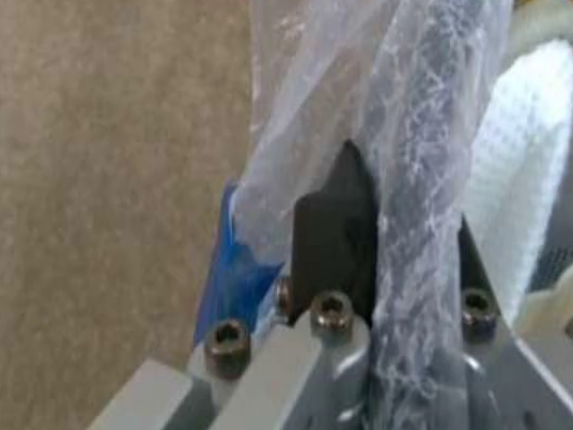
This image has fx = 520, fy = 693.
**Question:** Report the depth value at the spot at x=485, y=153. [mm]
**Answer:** 137

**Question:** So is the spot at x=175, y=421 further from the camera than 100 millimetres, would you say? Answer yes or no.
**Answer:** no

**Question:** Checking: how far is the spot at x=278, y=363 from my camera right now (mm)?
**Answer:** 82

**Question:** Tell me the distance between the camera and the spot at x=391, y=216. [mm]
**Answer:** 90

